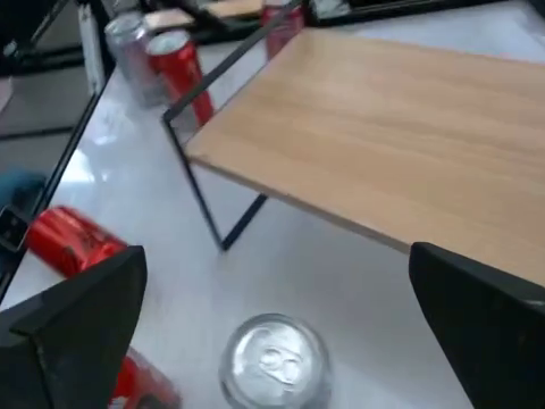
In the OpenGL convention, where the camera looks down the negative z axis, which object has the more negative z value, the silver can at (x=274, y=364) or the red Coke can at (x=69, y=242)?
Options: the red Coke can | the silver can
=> the red Coke can
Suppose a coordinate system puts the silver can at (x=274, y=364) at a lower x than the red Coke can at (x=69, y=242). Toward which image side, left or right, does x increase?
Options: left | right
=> left
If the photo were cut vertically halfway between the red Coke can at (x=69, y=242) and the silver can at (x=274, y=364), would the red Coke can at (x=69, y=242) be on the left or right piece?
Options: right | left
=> left
